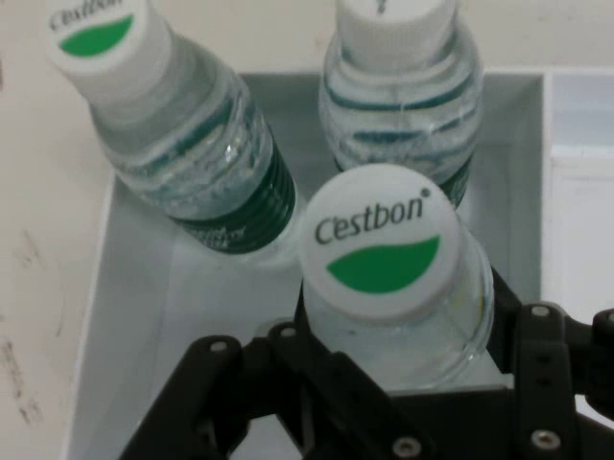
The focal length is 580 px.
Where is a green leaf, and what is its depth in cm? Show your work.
Position in the image: (376, 268)
Edges: (383, 246), (389, 291)
Size in the image = √((389 − 383)² + (291 − 246)²) = 45 px
Physical size ≈ 1.0 cm
Depth = focal length × physical size ÷ size in the image = 580 × 1.0 ÷ 45 = 12.9 cm
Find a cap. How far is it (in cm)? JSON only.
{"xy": [109, 45], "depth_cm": 15.4}
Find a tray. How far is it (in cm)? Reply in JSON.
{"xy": [163, 296], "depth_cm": 32.6}
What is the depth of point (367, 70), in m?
0.177
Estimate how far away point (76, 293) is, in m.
0.345
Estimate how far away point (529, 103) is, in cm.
26.6
